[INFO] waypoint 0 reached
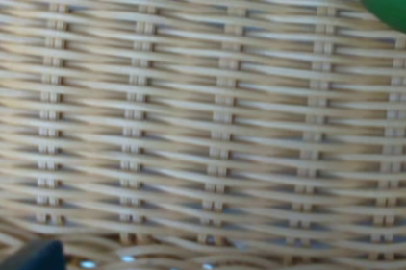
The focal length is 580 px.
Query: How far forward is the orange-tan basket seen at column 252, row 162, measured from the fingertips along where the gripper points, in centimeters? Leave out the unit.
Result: 6.8
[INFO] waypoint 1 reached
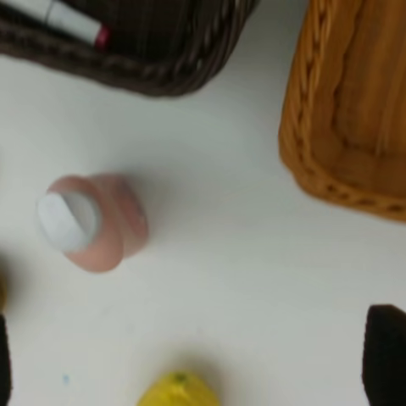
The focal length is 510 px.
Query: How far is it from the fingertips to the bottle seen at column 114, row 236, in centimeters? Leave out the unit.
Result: 13.7
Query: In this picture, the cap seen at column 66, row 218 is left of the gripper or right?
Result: left
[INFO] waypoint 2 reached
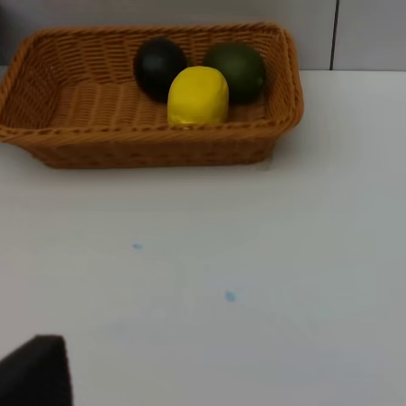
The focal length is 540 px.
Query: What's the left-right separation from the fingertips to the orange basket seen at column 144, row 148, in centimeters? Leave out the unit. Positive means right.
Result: -11.1
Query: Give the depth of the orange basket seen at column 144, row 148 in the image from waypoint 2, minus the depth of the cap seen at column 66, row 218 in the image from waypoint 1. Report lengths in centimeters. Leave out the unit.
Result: 28.0
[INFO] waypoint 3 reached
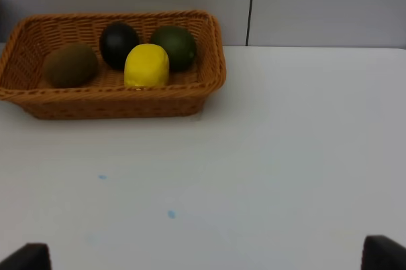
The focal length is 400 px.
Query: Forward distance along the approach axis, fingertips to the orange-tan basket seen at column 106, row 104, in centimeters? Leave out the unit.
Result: 39.4
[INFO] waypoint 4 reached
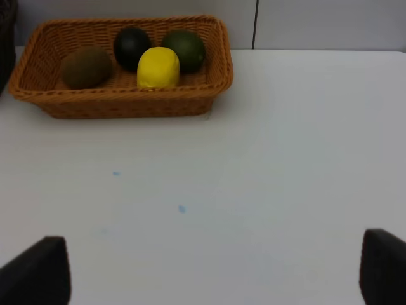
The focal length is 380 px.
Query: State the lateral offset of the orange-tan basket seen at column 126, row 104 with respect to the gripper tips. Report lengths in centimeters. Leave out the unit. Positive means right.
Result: -10.4
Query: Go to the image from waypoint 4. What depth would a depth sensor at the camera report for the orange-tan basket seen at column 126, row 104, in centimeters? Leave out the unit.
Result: 50.5
